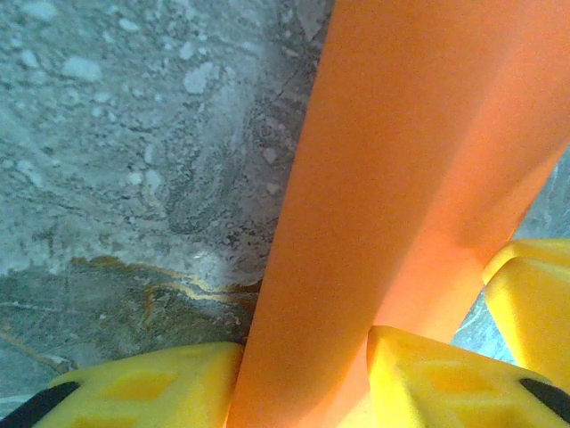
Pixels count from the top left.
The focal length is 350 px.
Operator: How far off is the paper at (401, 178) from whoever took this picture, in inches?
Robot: ~2.8 in
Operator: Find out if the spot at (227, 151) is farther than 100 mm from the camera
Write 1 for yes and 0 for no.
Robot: 0
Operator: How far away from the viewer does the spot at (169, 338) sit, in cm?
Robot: ~7.8 cm
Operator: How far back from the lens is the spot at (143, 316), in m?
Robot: ~0.073 m
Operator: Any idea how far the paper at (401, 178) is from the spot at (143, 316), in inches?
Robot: ~2.4 in
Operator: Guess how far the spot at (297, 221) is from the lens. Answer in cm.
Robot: ~6.8 cm
